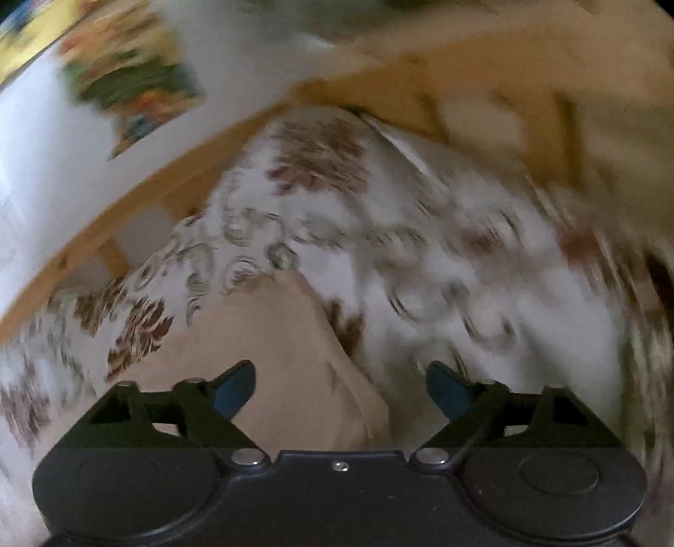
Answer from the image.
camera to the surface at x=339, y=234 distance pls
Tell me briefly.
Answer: I'd say 0.347 meters.
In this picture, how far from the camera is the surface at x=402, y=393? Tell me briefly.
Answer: It's 0.179 meters away.
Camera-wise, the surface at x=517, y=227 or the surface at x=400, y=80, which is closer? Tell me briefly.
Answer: That would be the surface at x=517, y=227.
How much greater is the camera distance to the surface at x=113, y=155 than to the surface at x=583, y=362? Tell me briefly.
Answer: Just about 0.391 meters.
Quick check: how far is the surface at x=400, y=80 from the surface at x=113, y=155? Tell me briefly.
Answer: I'd say 0.594 meters.
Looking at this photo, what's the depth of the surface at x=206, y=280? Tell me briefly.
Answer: 0.407 meters or so.
